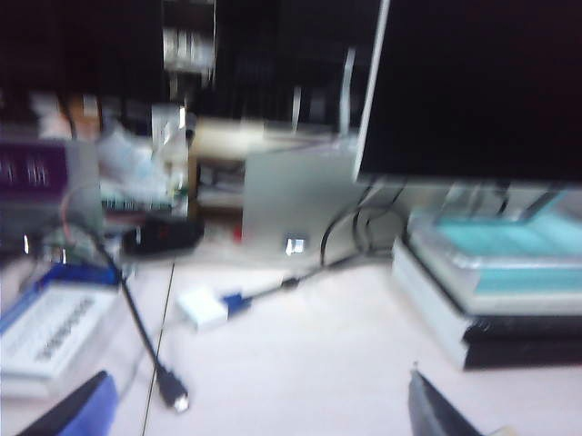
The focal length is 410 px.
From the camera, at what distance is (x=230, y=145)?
66.7 centimetres

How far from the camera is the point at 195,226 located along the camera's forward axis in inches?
24.97

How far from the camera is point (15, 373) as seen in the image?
0.363 m

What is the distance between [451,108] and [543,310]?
10.08 inches

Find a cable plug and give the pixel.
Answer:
[205,307]

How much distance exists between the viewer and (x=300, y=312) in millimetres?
521

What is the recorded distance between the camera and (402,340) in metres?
0.490

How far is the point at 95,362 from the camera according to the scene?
1.351 feet

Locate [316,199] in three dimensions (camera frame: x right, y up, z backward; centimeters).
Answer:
(2.8, 3.1, -63.5)

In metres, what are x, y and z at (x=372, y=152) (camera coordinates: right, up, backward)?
(0.083, 0.076, -0.466)

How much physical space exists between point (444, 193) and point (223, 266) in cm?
35.0

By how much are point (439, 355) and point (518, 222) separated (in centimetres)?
24.8

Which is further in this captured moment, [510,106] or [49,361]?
[510,106]

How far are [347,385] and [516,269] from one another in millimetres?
232

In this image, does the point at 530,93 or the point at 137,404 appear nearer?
the point at 137,404

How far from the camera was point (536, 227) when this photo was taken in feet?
1.922

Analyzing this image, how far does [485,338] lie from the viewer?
1.490ft

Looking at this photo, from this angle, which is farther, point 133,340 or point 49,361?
point 133,340
